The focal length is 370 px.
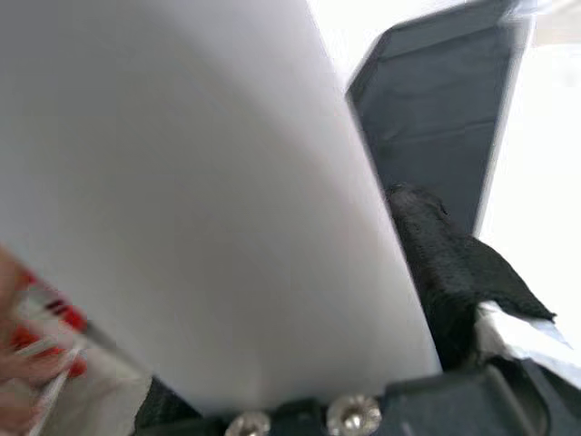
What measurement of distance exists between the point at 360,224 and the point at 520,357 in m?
0.036

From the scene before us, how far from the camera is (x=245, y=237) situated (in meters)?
0.062

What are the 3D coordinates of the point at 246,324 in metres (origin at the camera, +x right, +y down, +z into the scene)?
(-0.008, 0.020, 0.068)

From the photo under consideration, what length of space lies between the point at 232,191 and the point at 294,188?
0.034 ft

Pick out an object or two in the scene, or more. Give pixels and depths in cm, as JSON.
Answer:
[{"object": "leg", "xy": [200, 200], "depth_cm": 5.9}]

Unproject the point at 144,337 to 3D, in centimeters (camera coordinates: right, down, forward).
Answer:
(-2.8, 2.3, 6.9)

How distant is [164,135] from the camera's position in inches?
2.17

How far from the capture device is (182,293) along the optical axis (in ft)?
0.211

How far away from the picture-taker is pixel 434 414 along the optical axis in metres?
0.058

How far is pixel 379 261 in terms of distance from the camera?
0.231ft

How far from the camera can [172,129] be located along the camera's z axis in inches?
2.17

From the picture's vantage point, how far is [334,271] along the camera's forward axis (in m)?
0.068

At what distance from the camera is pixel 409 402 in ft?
0.197

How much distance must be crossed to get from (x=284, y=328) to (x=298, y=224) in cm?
2.1
